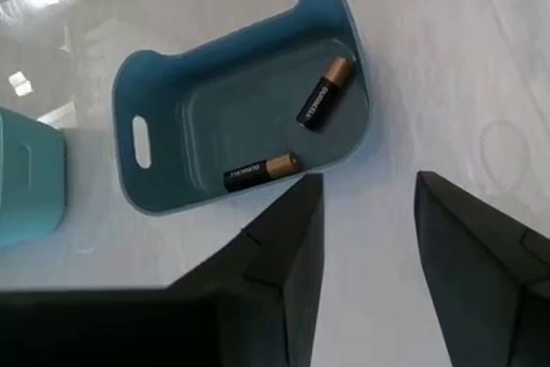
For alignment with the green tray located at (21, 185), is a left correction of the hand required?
yep
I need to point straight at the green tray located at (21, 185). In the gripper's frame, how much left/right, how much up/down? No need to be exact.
The gripper should go 9 in left and 4 in down.
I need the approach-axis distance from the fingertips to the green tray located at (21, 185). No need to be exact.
7 in from the fingertips.
